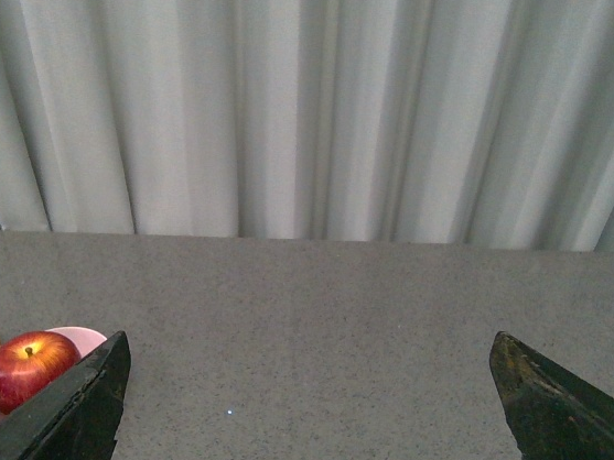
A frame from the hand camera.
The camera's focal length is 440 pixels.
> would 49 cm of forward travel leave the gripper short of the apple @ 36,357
No.
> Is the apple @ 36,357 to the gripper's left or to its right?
Left.
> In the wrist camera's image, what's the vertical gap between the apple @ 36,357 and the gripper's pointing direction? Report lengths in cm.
21.0 cm down.
